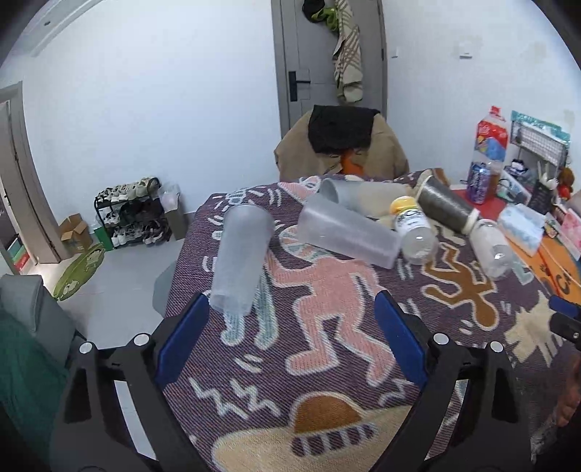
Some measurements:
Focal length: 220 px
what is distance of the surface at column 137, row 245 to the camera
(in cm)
roughly 164.6 cm
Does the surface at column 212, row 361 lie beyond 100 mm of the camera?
yes
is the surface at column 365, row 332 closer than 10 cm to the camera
no
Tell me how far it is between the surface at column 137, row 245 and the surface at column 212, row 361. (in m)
roughly 1.910 m
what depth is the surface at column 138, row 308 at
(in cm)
roughly 114.0 cm
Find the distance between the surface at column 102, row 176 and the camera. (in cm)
roughly 139.4 cm
